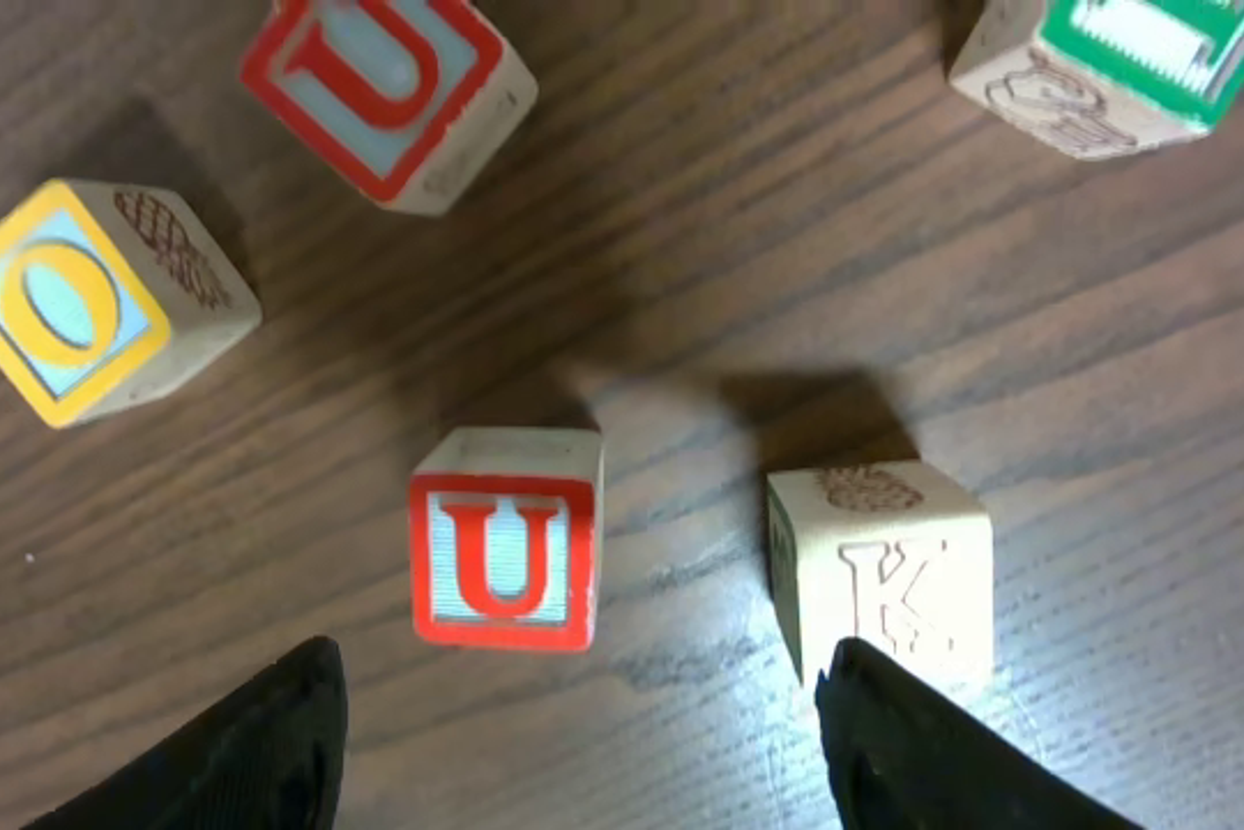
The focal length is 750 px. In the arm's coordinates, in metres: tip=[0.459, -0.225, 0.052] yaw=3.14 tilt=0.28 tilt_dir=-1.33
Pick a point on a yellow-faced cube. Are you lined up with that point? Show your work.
Yellow-faced cube: at (97, 291)
Where the gripper would land: (581, 598)
Offset right in the image ≈ -0.076 m
Offset up in the image ≈ 0.048 m
Image right, in the arm's axes = (cos(yaw), sin(yaw)) = (cos(3.14), sin(3.14)) = (-1.000, 0.002)
Image up, in the arm's axes = (-sin(yaw), cos(yaw)) = (-0.002, -1.000)
Move = offset right × image right + offset up × image up = -0.076 × (-1.000, 0.002) + 0.048 × (-0.002, -1.000) = (0.076, -0.048) m
Goal = tip + move = (0.459, -0.225) + (0.076, -0.048) = (0.535, -0.273) m
Distance to move = √(0.076² + (-0.048)²) = 0.090 m
Lined up (within 0.02 m)? 0.090 ≥ 0.02, so no
